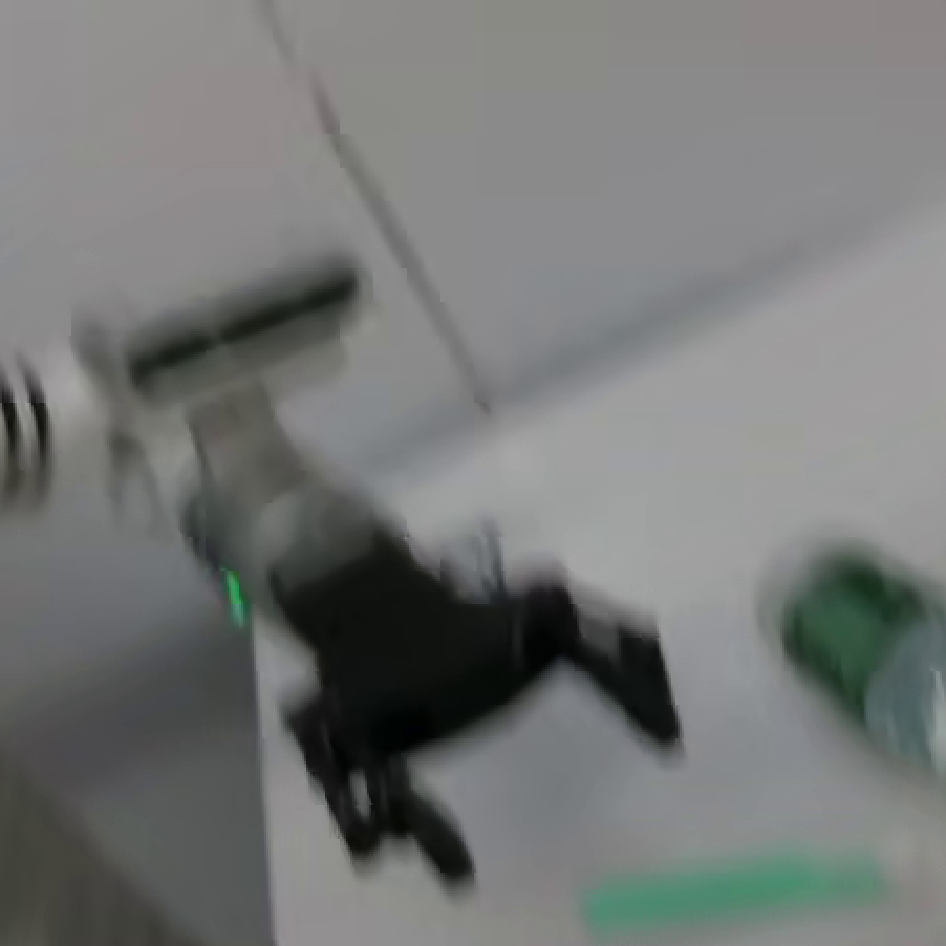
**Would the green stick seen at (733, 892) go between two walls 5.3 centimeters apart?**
Yep

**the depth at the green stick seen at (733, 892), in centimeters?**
The range from the camera to the green stick seen at (733, 892) is 47.1 centimeters.

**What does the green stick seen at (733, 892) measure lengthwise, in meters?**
Tip to tip, the green stick seen at (733, 892) measures about 0.117 meters.

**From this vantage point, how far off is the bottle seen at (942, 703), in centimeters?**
The depth of the bottle seen at (942, 703) is 46.2 centimeters.

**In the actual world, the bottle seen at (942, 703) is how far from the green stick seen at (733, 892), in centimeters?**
Taking depth into account, the bottle seen at (942, 703) and the green stick seen at (733, 892) are 10.4 centimeters apart.

